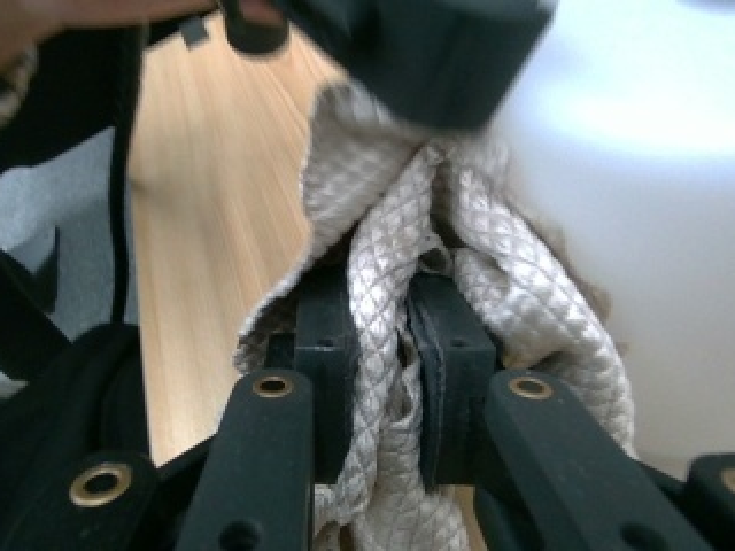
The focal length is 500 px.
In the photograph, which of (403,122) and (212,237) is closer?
(403,122)

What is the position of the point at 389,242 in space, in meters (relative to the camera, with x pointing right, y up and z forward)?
(0.004, 0.006, 0.087)

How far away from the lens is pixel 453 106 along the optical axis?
6.7cm

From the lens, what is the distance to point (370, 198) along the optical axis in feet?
0.29

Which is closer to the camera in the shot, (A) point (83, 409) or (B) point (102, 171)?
(A) point (83, 409)

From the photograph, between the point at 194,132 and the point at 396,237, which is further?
the point at 194,132

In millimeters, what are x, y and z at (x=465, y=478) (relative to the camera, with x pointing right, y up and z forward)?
(15, -33, 81)

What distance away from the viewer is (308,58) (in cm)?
33.2

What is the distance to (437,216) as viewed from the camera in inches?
3.88

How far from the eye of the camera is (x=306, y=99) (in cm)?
30.4

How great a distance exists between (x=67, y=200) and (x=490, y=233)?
1.74 meters

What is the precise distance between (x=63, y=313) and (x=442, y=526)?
1373 mm

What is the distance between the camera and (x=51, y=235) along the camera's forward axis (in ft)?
4.59

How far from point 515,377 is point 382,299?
24 millimetres

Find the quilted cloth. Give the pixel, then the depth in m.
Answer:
(389, 265), 0.087 m

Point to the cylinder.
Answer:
(678,207)

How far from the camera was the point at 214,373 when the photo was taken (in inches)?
8.07

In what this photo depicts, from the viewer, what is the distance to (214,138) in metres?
0.31

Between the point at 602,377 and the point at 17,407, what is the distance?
0.33 m
